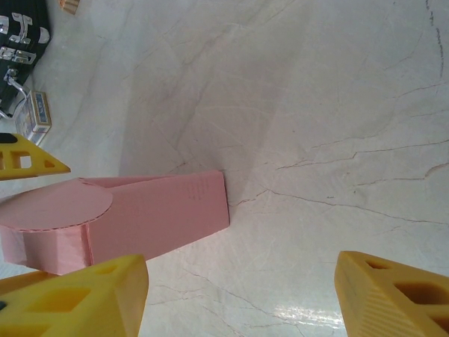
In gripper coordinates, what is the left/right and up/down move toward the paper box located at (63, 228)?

left 8.5 cm, down 2.1 cm

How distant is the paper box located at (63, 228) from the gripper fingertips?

9.8 cm

